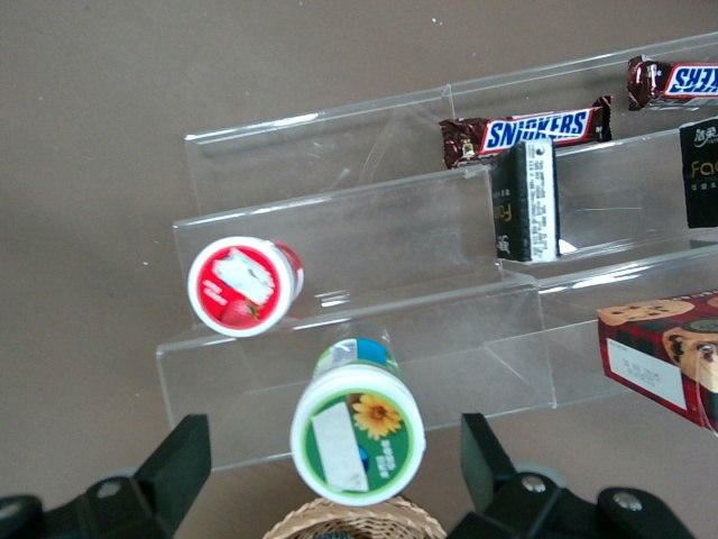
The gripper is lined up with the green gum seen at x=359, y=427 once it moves 0.8cm to the right and 1.1cm down.
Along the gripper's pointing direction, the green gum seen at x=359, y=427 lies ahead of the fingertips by 1.5cm.
